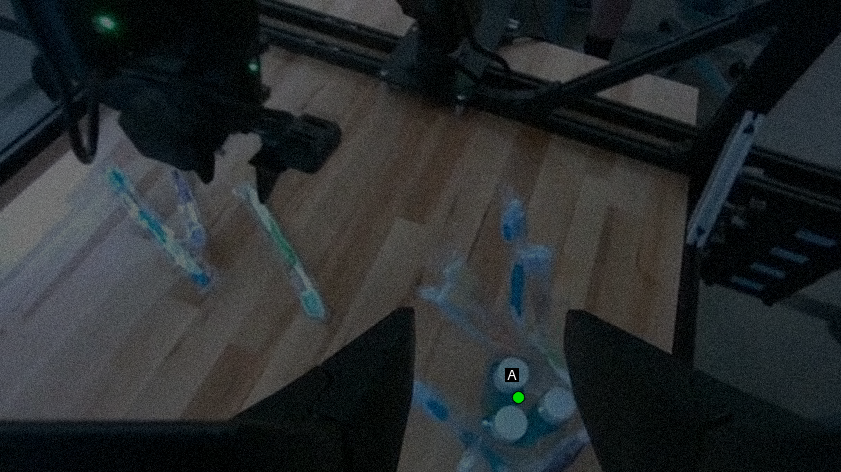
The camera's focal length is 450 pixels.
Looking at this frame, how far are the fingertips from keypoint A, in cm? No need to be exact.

25 centimetres

